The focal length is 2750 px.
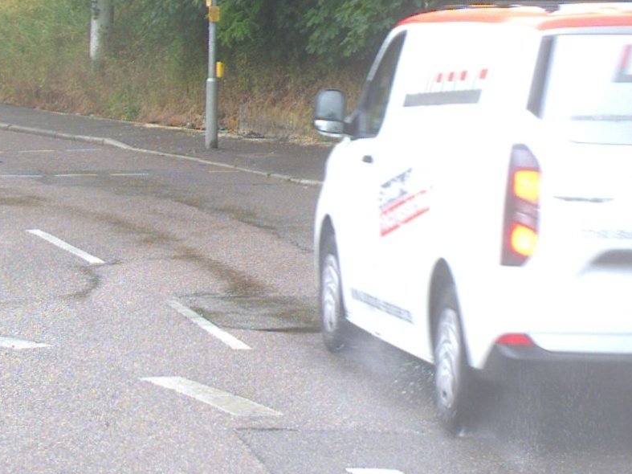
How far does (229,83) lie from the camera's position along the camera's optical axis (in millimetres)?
40927

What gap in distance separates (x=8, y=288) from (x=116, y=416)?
6939mm

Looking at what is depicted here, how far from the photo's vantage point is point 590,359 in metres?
10.9

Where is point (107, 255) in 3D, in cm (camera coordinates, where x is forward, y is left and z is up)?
(2219, 169, -14)

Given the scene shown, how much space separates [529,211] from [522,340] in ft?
1.84

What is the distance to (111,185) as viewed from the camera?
31.1m

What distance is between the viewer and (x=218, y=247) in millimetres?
23094

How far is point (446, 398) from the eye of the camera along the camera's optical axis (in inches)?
521

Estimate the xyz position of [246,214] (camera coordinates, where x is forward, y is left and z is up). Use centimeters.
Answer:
(2668, 68, 22)

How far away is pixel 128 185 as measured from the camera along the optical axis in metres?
31.3

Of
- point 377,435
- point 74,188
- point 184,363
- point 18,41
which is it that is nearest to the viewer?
point 377,435

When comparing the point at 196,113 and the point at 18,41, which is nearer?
the point at 196,113

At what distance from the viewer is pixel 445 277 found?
1301cm

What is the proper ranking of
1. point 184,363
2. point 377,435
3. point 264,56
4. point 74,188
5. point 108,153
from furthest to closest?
point 264,56, point 108,153, point 74,188, point 184,363, point 377,435

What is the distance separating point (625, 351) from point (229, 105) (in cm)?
2992

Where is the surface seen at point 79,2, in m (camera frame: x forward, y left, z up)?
(47.04, 4.05, 4.00)

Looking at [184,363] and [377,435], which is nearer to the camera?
[377,435]

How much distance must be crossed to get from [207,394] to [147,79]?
29741mm

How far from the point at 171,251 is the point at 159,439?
10.3m

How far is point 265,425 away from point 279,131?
1050 inches

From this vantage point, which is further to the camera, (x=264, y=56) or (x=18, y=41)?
(x=18, y=41)

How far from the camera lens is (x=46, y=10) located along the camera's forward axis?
4773cm

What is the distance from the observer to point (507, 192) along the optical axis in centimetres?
1175
